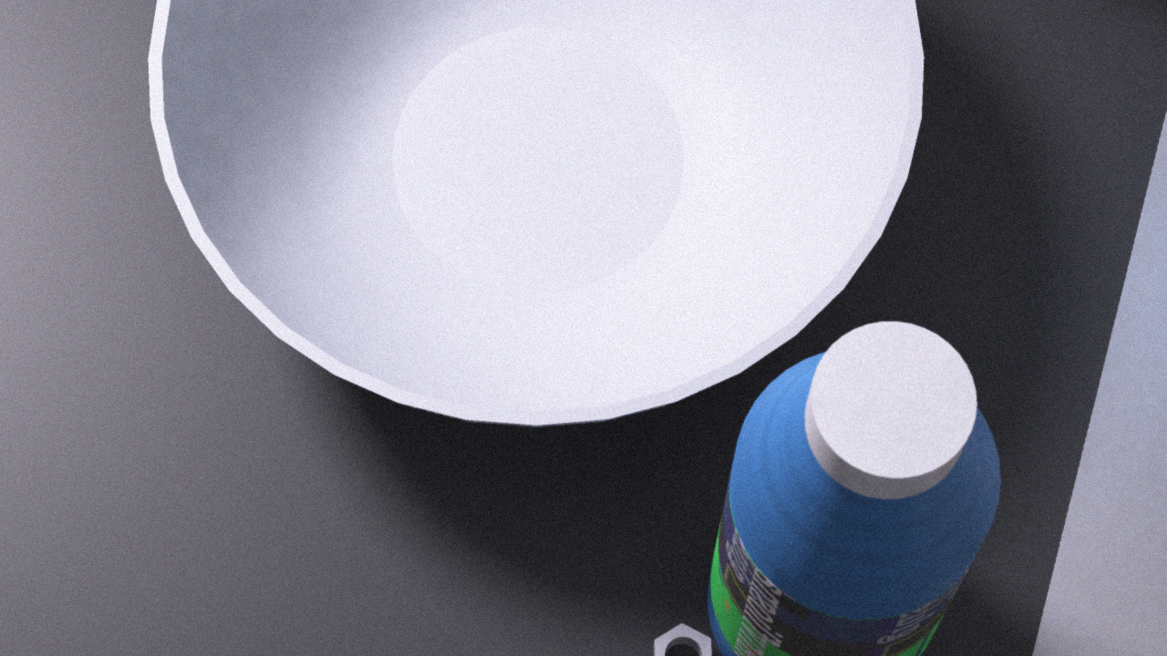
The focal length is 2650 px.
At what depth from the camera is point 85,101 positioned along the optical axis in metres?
0.66

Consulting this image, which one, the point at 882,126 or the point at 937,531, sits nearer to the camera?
the point at 937,531

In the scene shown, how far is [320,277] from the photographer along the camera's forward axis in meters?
0.62

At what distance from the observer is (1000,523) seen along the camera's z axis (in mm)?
620

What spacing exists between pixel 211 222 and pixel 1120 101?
22.9cm

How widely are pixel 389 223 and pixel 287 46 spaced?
0.161ft

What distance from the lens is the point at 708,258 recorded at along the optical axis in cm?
63.4

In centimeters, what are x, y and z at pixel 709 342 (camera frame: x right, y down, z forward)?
(2.9, 0.3, 60.7)

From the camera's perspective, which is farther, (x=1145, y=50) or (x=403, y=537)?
(x=1145, y=50)

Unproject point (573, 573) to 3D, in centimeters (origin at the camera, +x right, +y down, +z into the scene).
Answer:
(-0.2, 5.7, 61.5)

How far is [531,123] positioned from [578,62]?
20 mm

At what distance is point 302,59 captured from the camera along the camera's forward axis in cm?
64.2

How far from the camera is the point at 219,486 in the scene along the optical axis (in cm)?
62.1

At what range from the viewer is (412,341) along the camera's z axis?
0.62 meters

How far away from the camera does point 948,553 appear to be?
1.666 ft

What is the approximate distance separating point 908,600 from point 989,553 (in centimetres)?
10.8

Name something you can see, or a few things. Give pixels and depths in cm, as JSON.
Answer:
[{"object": "bottle", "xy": [854, 501], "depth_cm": 49.2}]

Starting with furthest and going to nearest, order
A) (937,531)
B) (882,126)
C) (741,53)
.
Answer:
1. (741,53)
2. (882,126)
3. (937,531)
